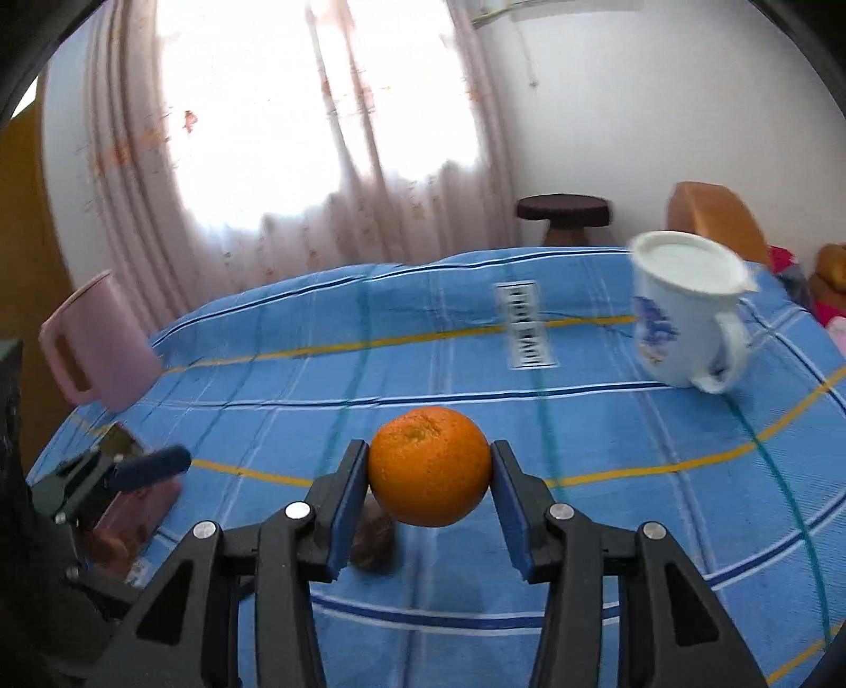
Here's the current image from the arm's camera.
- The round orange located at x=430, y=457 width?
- 4.3 centimeters.
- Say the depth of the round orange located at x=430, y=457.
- 10.1 centimeters.
